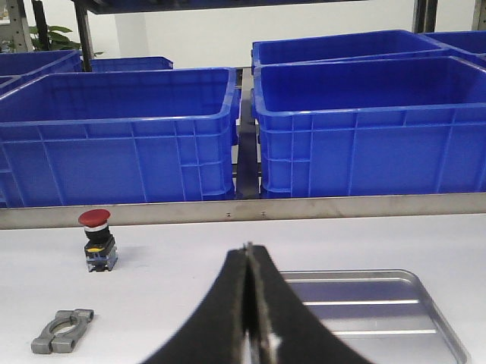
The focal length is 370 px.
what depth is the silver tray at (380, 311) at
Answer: 392 millimetres
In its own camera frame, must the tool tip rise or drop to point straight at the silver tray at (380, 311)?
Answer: down
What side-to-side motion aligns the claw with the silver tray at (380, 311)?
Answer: right by 141 millimetres
